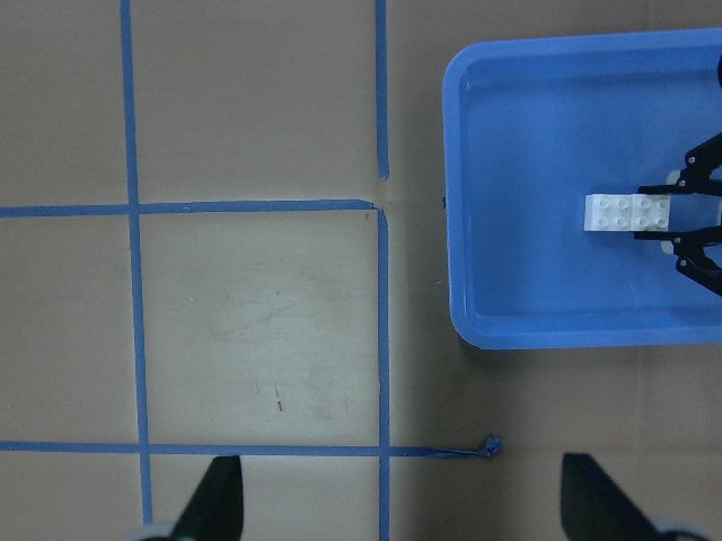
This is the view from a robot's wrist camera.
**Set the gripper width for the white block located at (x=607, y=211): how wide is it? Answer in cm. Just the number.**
3.0

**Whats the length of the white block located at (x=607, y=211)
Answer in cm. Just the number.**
6.9

